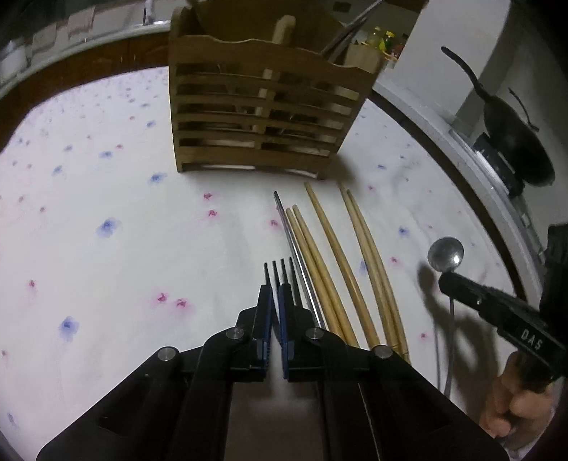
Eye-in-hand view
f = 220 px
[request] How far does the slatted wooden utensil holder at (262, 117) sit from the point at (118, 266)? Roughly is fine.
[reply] Approximately 15 centimeters.
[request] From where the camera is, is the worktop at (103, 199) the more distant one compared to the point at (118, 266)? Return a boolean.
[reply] True
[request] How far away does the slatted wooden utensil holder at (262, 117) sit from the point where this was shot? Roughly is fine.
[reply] Approximately 15 centimeters.
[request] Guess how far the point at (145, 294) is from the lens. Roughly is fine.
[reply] Approximately 11 centimeters.
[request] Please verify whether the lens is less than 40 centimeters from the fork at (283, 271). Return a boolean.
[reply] True
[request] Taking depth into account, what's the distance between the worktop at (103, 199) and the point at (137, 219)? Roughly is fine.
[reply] Approximately 4 centimeters.
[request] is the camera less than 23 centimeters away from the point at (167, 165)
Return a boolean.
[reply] True
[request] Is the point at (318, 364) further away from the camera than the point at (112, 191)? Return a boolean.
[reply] False
